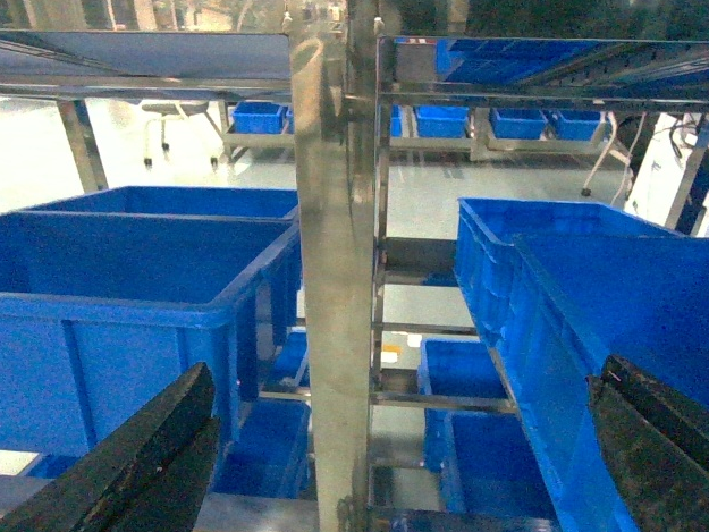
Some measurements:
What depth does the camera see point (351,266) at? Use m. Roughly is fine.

Depth: 0.24 meters.

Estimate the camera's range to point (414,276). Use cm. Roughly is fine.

Looks like 104 centimeters.

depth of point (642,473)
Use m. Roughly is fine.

Close to 0.08 meters.

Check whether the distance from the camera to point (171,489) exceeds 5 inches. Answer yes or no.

no

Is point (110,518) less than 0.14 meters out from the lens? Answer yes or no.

yes

